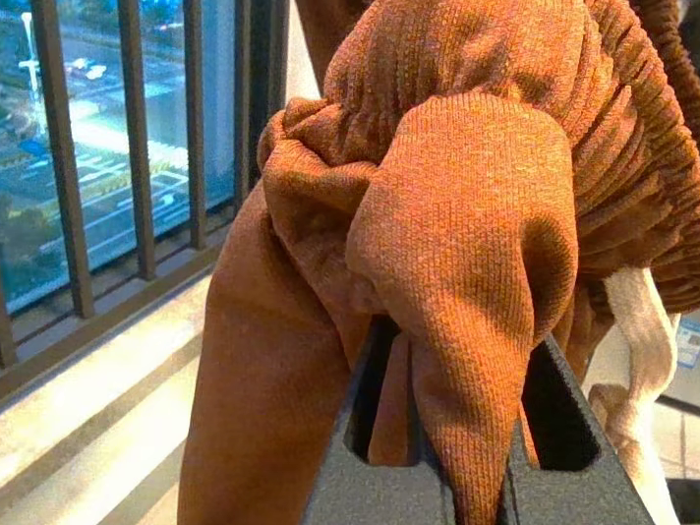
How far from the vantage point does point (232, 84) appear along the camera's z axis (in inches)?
47.24

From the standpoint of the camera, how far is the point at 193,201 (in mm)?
1131

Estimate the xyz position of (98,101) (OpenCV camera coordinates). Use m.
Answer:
(-0.356, -0.227, 0.954)

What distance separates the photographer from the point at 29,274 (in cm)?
94.6

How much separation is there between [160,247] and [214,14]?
0.406 metres

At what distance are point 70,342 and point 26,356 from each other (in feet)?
0.221

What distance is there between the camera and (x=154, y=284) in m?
1.081

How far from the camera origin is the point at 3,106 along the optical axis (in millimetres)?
830

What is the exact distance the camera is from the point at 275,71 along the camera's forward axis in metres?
1.243

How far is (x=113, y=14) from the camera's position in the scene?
94.2 centimetres

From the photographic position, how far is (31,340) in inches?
35.65

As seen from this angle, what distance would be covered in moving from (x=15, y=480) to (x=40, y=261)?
0.320m

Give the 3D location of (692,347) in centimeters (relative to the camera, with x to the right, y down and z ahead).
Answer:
(76.2, 18.9, 136.7)

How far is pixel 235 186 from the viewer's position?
1269 mm

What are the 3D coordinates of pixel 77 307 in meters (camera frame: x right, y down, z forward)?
(-0.396, 0.067, 0.958)
